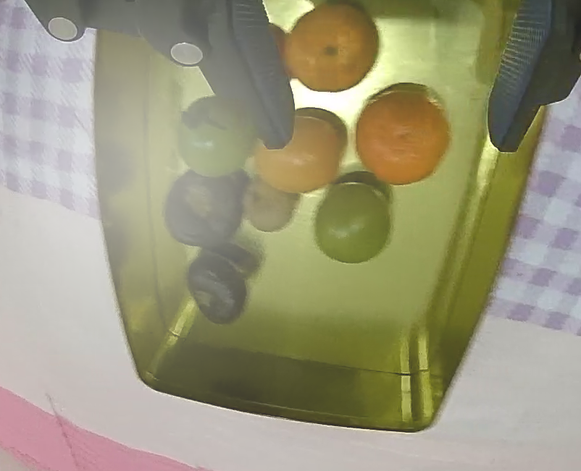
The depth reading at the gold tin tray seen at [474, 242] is 20.1 centimeters.
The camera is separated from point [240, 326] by 27.0 centimeters.
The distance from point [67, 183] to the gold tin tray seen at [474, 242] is 23.2 centimeters.
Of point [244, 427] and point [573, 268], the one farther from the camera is point [244, 427].
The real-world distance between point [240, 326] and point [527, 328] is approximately 17.5 centimeters.
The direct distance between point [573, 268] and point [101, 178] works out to 24.5 centimeters.
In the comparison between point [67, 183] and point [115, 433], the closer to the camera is point [67, 183].
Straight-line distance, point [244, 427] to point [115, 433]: 14.5 centimeters.
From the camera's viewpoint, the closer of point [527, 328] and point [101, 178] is point [101, 178].
